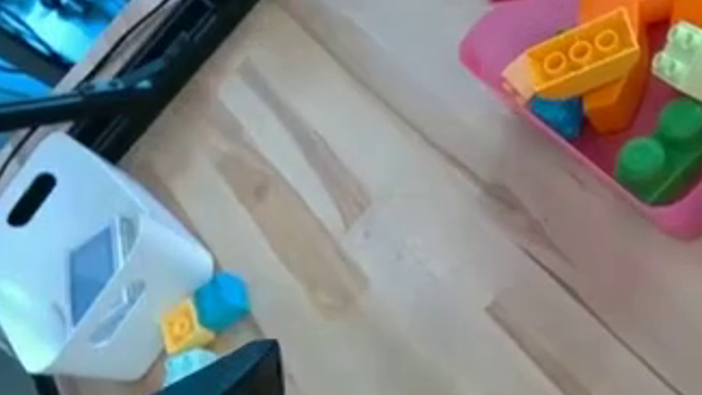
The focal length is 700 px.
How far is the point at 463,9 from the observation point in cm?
55.1

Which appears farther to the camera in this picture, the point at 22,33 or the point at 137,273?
the point at 22,33

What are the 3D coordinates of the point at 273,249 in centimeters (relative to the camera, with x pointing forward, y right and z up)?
(56.4, -5.8, -4.1)

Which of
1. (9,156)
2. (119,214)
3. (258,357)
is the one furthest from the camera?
(9,156)

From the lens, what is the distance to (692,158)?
0.367m

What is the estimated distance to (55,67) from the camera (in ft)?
5.830

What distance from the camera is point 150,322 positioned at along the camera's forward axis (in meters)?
0.561

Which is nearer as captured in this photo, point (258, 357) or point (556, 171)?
point (258, 357)

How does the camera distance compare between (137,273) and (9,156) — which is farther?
(9,156)

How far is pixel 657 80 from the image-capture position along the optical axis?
42.0 centimetres

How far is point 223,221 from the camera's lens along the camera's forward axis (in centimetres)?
61.2

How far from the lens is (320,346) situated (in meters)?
0.497

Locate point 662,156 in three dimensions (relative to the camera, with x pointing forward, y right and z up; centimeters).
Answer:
(36.3, 16.8, 2.3)

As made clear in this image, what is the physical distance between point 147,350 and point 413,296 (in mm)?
231

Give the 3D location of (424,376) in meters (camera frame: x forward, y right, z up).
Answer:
(0.438, 0.047, -0.114)

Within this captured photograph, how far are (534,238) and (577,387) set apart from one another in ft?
0.327

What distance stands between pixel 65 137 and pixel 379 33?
286 millimetres

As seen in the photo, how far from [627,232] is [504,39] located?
0.147 m

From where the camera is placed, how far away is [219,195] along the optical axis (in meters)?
0.629

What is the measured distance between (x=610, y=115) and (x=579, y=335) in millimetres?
134

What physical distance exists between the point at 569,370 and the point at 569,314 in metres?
0.034

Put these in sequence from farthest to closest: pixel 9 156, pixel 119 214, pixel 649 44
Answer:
pixel 9 156 > pixel 119 214 > pixel 649 44

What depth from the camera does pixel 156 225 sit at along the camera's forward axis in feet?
1.803
